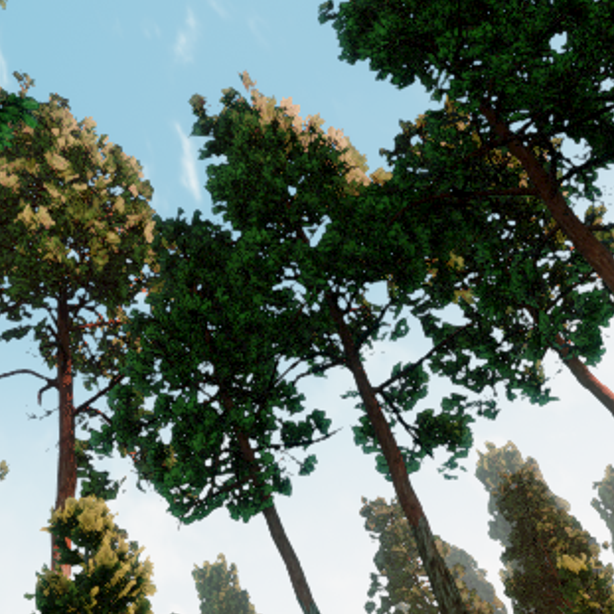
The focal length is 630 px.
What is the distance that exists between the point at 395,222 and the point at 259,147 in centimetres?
891

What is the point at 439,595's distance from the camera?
18376 millimetres

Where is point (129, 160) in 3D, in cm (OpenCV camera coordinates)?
(-1575, -1255, 5432)

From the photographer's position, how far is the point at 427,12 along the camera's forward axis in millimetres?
21981

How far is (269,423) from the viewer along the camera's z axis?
23.2m

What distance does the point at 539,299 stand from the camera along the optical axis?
114 feet

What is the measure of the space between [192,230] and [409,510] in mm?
14496

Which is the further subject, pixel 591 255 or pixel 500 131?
pixel 500 131

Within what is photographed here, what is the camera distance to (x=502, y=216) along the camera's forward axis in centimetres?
3450

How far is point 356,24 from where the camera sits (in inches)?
859

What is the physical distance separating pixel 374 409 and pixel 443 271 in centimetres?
682

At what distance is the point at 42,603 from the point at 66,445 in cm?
1573

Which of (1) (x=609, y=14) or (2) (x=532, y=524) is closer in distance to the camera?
(1) (x=609, y=14)

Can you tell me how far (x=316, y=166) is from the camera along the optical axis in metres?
25.6

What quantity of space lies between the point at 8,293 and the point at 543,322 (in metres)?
36.2

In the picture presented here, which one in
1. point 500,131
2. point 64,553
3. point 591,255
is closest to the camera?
point 591,255

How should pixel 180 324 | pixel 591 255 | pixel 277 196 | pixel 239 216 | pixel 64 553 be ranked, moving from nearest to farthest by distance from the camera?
1. pixel 591 255
2. pixel 180 324
3. pixel 277 196
4. pixel 239 216
5. pixel 64 553

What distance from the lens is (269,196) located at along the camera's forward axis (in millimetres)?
24102

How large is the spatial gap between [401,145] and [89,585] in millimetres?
29853

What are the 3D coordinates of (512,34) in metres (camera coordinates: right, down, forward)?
(5.80, -7.88, 20.12)

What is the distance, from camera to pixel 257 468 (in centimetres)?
2030

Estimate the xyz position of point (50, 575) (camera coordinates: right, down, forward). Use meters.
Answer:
(-11.31, 11.82, 25.71)

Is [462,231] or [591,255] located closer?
[591,255]
